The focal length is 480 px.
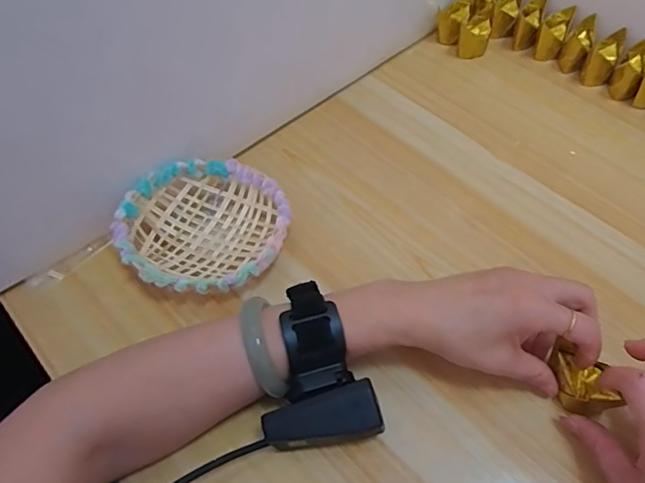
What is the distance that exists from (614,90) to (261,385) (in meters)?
0.458

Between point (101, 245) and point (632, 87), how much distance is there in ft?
1.723

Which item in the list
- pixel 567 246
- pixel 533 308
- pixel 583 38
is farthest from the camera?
pixel 583 38

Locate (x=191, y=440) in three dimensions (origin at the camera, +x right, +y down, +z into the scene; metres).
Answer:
(-0.081, 0.126, 0.319)

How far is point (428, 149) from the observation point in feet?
1.480

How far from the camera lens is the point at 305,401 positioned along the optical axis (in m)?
0.296

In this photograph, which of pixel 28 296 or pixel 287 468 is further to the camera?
pixel 28 296

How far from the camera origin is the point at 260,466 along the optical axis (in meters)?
0.315

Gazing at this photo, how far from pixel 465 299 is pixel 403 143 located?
218 millimetres

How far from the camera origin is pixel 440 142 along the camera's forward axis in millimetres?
456

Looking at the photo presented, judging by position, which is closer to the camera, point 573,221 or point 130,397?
point 130,397

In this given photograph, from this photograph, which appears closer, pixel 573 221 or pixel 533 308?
pixel 533 308

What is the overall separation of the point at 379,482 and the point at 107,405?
0.537 feet

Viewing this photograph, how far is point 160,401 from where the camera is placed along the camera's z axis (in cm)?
28.4

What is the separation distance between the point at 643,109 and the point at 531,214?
201mm

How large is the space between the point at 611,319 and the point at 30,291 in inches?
17.73

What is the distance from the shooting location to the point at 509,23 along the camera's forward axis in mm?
544

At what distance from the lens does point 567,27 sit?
0.515m

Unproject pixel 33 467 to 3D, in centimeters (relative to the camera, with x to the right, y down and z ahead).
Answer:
(-13.5, 10.7, 25.0)

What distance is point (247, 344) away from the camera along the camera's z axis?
0.985ft

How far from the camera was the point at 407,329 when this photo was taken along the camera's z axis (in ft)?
0.959

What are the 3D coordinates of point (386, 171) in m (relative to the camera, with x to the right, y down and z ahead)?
(0.061, -0.065, 0.445)

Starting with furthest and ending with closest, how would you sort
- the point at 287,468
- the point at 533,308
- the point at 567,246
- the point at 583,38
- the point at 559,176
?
1. the point at 583,38
2. the point at 559,176
3. the point at 567,246
4. the point at 287,468
5. the point at 533,308
